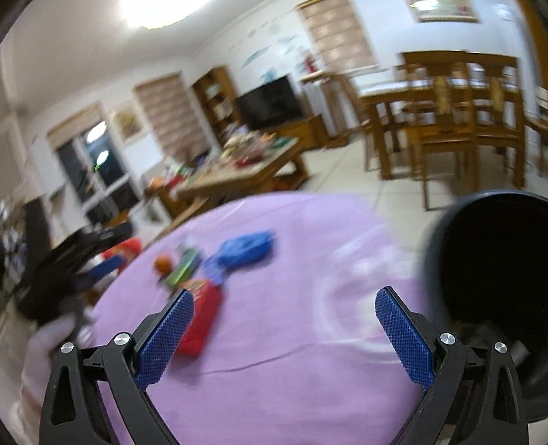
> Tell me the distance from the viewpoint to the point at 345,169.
Estimated at 236.4 centimetres.
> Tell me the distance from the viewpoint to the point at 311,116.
Estimated at 317.1 centimetres.
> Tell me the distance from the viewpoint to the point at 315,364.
Estimated at 15.2 centimetres.
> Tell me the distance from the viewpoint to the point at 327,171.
Estimated at 247.0 centimetres.
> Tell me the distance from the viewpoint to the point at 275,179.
Estimated at 221.3 centimetres.
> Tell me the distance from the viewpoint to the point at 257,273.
Estimated at 28.0 centimetres.
